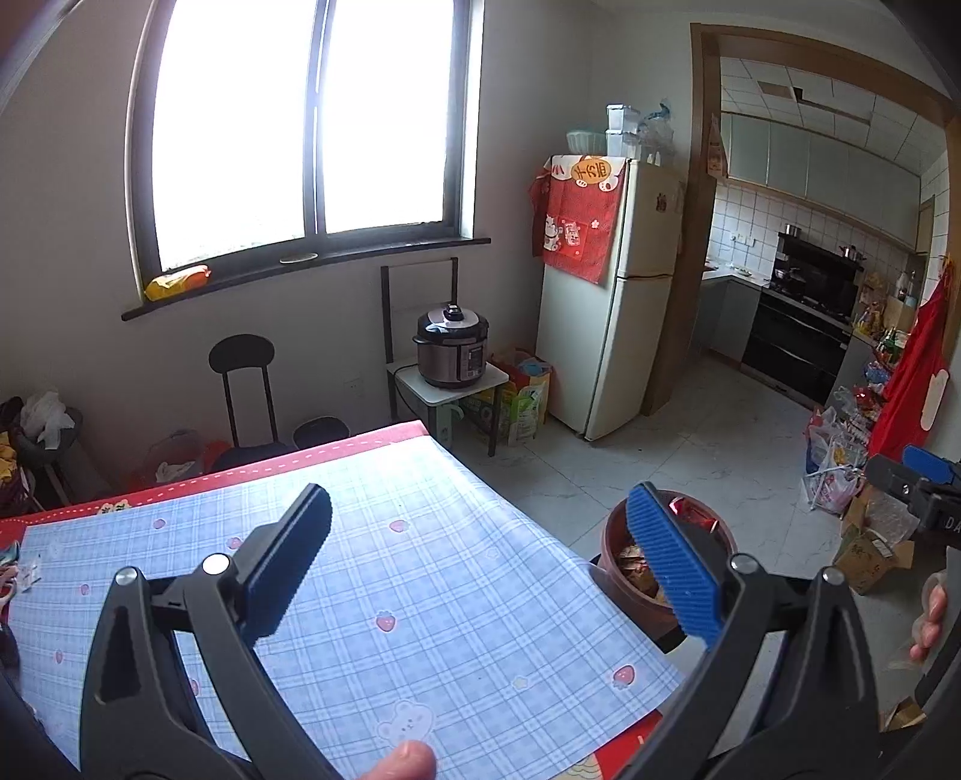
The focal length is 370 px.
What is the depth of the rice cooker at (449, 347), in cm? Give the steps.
Actual size ≈ 32.2 cm
Opposite edges: (447, 388), (453, 304)
Size in pixels = √((453 − 447)² + (388 − 304)²) = 84 px
Distance from the camera = focal length × actual size ÷ size in pixels = 370 × 32.2 ÷ 84 = 141.8 cm
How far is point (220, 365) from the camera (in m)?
1.001
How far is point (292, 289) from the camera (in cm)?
120.7
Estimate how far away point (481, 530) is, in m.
0.503
